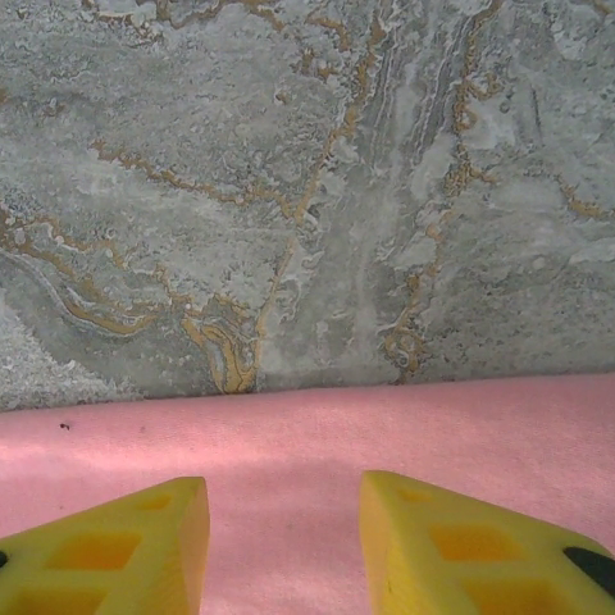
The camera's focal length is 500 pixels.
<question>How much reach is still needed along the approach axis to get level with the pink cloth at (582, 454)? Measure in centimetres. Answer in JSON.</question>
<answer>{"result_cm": 2.2}</answer>
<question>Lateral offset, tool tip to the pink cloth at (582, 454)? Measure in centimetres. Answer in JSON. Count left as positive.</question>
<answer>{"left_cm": -7.1}</answer>
